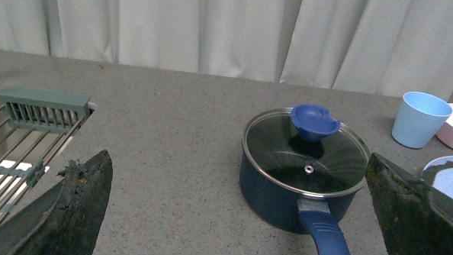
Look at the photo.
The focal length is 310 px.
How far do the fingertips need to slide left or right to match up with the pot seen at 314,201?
Right 108 mm.

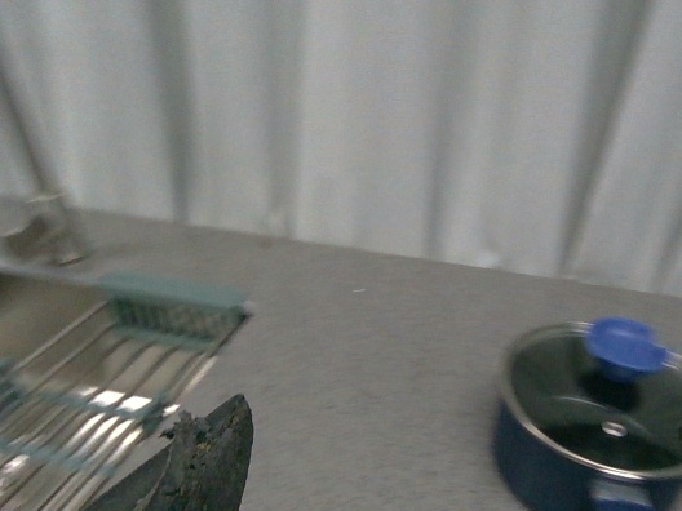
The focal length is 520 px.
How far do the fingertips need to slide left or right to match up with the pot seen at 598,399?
Right 134 mm.

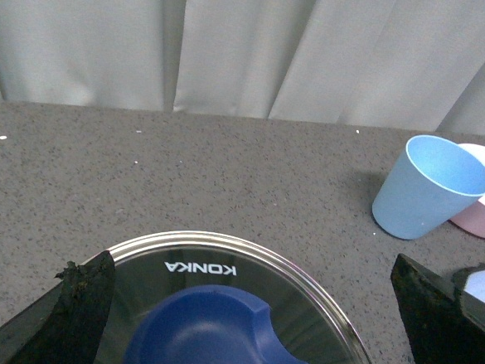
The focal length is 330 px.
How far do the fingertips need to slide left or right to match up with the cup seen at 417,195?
Right 165 mm.

